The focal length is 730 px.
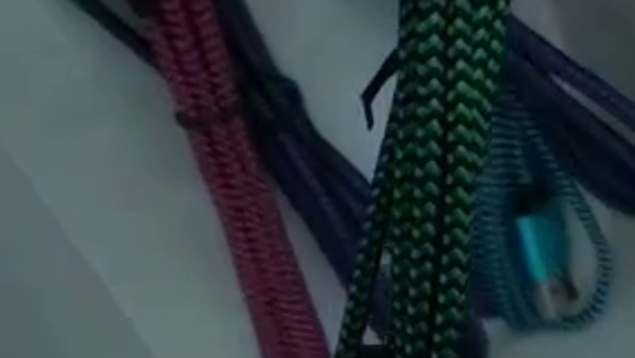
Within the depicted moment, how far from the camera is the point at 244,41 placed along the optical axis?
165 mm

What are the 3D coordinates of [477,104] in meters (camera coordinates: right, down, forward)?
(0.019, -0.008, 0.085)

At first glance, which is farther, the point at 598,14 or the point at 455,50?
the point at 598,14

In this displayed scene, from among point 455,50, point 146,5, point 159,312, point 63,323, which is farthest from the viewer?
point 159,312

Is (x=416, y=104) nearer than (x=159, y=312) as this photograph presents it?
Yes

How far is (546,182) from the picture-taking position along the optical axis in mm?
175

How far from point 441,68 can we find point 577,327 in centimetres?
11.9

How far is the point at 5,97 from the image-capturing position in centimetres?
16.8

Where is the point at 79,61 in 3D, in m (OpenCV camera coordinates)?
(-0.053, -0.026, 0.169)

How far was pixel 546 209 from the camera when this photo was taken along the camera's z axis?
0.176 m

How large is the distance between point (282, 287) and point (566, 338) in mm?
73

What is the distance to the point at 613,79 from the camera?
6.54 inches

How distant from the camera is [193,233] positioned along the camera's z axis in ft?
0.606

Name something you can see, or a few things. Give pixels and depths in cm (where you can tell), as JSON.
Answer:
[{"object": "bright teal plug", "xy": [548, 267], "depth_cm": 17.8}, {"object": "dark blue-violet cable", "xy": [618, 130]}, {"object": "magenta braided cable", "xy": [220, 146]}, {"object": "green-and-black braided USB-C cable", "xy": [428, 189]}]

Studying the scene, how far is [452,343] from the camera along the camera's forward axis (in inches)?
3.43

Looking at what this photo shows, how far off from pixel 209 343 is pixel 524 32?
0.112 m

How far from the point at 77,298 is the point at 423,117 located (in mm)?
122

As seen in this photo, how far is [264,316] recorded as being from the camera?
18.2 cm
